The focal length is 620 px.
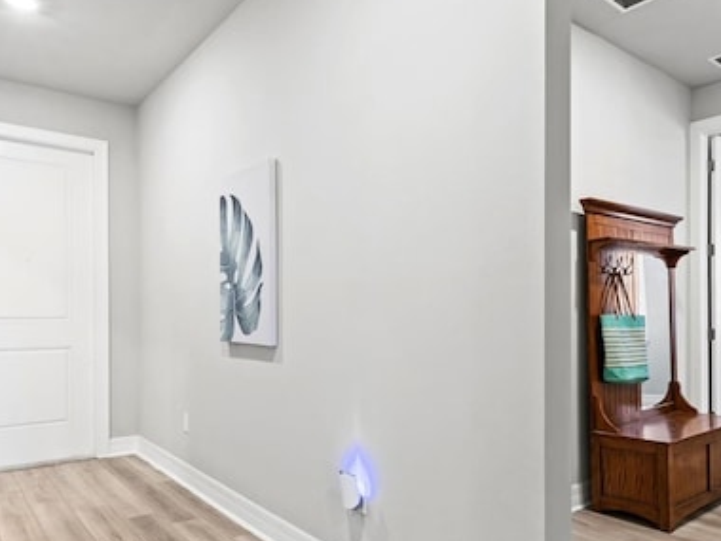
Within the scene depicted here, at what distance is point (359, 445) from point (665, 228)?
2.56 meters

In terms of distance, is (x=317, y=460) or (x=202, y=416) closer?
(x=317, y=460)

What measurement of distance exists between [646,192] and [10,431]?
178 inches

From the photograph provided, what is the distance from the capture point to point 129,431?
188 inches

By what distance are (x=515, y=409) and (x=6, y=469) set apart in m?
3.99

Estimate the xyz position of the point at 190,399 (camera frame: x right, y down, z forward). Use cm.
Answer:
(-104, 80, 384)

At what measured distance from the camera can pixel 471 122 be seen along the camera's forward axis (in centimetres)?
187

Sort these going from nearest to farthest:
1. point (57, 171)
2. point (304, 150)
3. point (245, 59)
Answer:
1. point (304, 150)
2. point (245, 59)
3. point (57, 171)

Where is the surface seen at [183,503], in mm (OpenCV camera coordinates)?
(-990, 1314, 3445)

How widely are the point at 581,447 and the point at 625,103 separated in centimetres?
207

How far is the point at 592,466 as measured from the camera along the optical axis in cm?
319

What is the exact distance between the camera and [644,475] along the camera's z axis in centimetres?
293

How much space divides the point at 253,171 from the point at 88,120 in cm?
232

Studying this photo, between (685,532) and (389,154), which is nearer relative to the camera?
(389,154)

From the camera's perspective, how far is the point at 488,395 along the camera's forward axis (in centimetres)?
175

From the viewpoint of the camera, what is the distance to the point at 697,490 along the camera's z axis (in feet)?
9.91

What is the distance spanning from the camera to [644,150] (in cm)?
382

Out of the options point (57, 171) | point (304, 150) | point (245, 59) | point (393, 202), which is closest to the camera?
point (393, 202)

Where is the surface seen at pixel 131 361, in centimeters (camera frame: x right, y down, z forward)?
(-174, 71, 483)

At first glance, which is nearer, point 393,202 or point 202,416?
point 393,202

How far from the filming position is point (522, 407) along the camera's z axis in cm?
165

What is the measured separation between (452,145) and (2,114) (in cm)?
375

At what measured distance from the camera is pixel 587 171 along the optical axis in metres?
3.40
